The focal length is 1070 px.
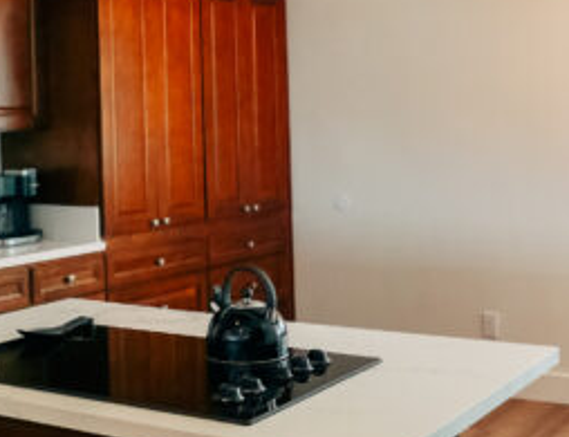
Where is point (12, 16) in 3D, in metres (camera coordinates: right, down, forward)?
(-1.18, -0.88, 4.63)

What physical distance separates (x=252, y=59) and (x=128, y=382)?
356cm

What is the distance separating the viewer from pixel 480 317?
546 centimetres

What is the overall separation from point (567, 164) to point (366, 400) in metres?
3.38

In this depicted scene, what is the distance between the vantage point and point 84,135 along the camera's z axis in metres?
4.69

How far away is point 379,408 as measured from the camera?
202 cm

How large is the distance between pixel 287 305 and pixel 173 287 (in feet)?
3.50

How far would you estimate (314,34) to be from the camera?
5838 millimetres

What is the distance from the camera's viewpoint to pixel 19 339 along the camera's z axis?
2.72 metres

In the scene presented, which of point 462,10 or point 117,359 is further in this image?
point 462,10

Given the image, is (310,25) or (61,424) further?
(310,25)

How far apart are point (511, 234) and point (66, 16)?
2411 millimetres

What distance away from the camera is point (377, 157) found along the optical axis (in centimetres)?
571

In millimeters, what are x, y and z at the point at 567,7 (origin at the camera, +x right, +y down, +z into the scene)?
(1370, -1018, 5096)

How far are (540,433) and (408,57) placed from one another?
2.02 metres

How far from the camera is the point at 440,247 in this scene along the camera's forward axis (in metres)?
5.56

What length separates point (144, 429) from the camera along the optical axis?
198 centimetres

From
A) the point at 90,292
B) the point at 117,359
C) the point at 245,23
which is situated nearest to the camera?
the point at 117,359

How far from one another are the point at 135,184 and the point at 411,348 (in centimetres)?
256

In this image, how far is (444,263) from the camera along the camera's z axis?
5560mm

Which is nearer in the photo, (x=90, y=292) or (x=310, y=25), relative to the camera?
(x=90, y=292)

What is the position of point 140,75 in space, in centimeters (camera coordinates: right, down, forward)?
(-65, -65, 482)

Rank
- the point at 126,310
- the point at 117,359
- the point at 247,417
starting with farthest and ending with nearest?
1. the point at 126,310
2. the point at 117,359
3. the point at 247,417
